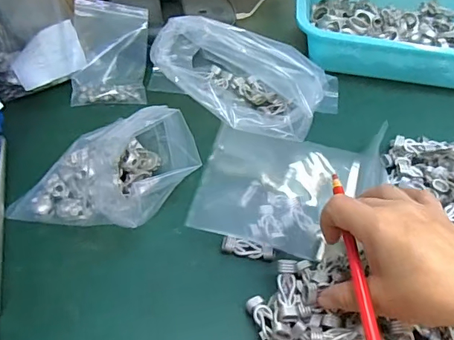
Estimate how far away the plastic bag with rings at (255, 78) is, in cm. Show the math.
Edges: (151, 47), (335, 112)
Actual size ~ 20.4 cm
Apparent size = sqrt((335 - 151)**2 + (112 - 47)**2) = 195 px
Focal length ~ 440 px
Depth = focal length * actual size / apparent size = 440 * 20.4 / 195 = 46.0 cm
